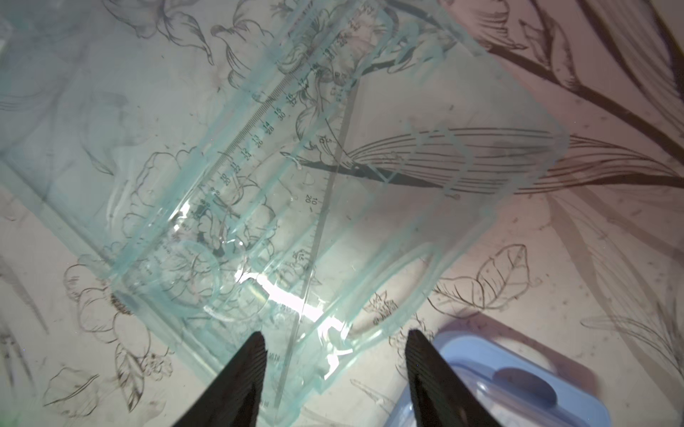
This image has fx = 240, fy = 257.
Query: How far is the point at (374, 220) from where the picture was taken?
A) 3.6 inches
B) 2.2 inches
C) 5.9 inches
D) 9.6 inches
Result: C
Query: In terms of depth, which comes first from the camera: the point at (307, 300) or the point at (258, 392)?
A) the point at (307, 300)
B) the point at (258, 392)
Result: B
Query: What's the as-the-crow-flies distance from the point at (307, 300) to the point at (374, 220)?
A) 4.7 inches
B) 2.6 inches
C) 0.8 inches
D) 1.5 inches
Result: B
